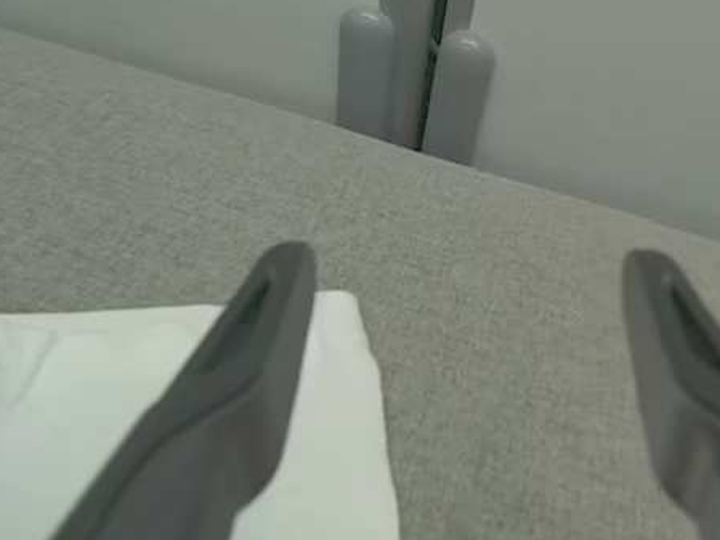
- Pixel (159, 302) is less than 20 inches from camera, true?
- Yes.
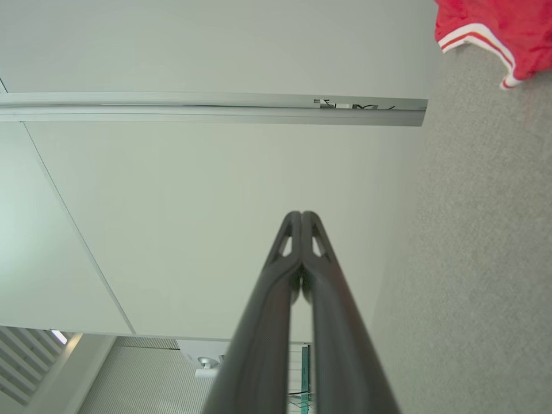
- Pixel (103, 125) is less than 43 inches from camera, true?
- Yes.
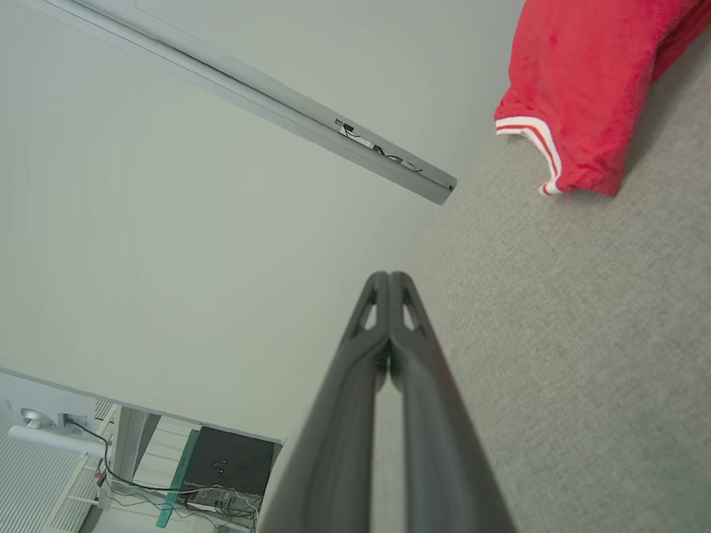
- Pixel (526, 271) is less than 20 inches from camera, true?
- Yes.
